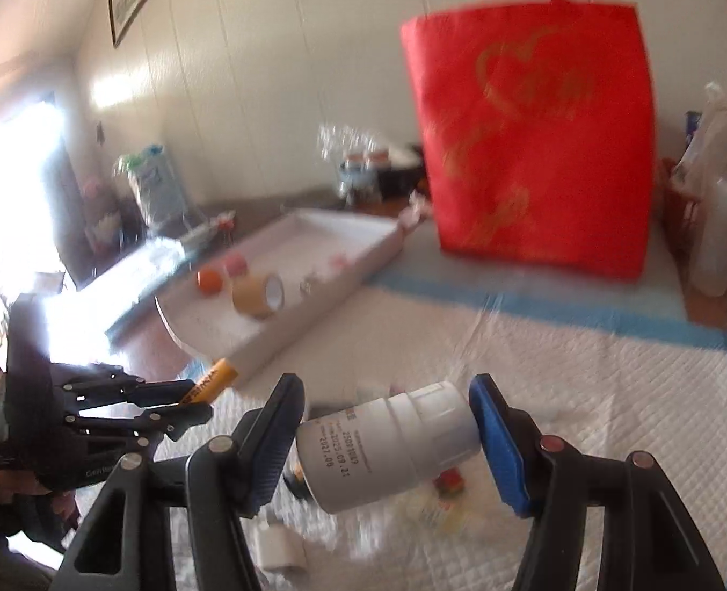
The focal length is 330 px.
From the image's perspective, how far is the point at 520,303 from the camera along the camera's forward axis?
0.313 meters

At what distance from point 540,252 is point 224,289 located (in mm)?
444

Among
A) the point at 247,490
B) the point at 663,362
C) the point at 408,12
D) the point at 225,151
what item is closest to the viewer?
the point at 247,490

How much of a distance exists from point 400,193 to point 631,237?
44.5 centimetres

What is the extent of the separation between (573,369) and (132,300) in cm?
95.7

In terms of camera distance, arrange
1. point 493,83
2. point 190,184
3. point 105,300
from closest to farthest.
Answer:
point 493,83 < point 105,300 < point 190,184

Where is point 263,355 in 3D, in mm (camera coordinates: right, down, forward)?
(-102, 61, 322)

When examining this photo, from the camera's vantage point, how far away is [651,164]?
0.199 metres

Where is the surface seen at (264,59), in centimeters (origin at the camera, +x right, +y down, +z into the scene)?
(-34.6, -78.4, 86.9)

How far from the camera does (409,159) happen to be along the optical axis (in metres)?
0.641

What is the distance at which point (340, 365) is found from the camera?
12.07 inches

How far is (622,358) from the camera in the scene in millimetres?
219

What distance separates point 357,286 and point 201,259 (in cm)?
61.8

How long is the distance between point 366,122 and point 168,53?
1.204 meters

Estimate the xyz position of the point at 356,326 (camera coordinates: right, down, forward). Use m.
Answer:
(-0.007, 0.032, 0.347)

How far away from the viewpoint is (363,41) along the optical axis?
687 mm

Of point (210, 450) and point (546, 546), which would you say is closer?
point (546, 546)

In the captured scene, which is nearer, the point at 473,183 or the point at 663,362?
the point at 663,362

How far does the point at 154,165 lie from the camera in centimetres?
143.4

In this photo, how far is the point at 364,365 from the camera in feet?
0.981

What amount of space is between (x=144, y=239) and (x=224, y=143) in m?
0.571

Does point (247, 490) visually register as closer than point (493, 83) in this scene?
Yes

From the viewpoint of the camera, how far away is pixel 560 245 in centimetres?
30.1
